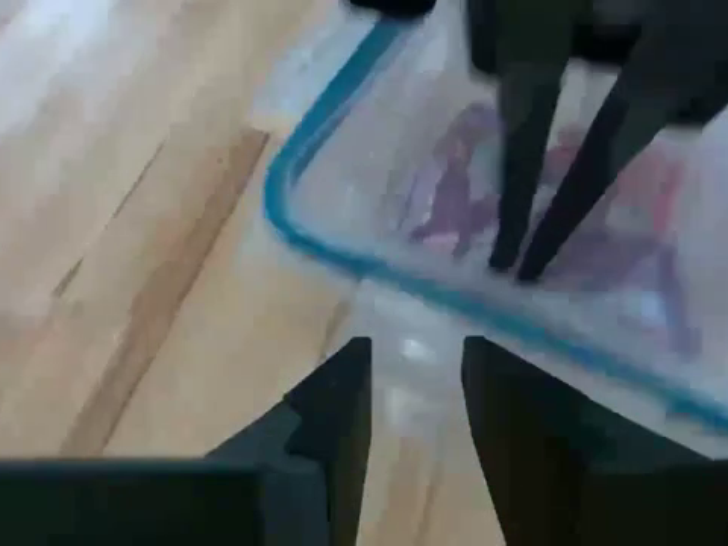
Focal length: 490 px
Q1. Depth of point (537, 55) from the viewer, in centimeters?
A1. 15.2 cm.

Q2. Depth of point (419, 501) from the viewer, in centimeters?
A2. 18.9 cm.

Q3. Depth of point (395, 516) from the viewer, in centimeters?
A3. 18.6 cm.

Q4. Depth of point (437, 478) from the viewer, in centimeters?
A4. 19.3 cm.

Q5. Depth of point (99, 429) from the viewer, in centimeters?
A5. 21.1 cm.

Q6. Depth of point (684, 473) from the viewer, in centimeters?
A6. 4.1 cm.

